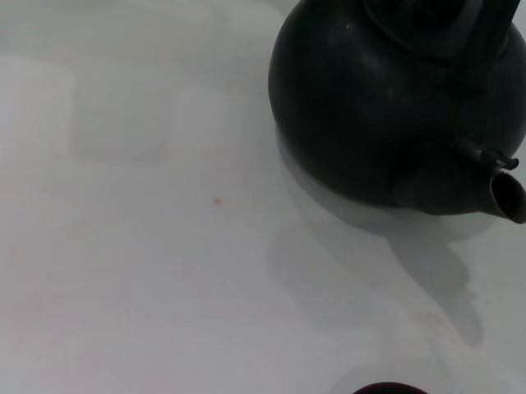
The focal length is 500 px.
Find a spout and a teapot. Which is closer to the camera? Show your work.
Spout: pixel (448, 188), depth ≈ 19.0 cm
Teapot: pixel (397, 96), depth ≈ 21.1 cm
Depths: 19.0 < 21.1
Closer: spout
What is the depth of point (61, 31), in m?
0.305
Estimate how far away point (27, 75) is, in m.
0.280
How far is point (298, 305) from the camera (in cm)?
23.1
